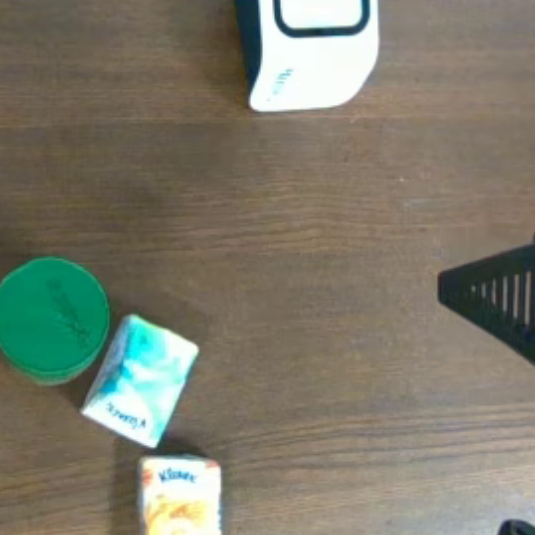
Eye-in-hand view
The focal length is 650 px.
For the green lid located at (50, 311), the width is 6.7 centimetres.
The segment joining the teal packet located at (148, 360) and the green lid located at (50, 311) has a length of 8.4 centimetres.
Of the teal packet and the green lid located at (50, 311), nearest the camera position is the green lid.
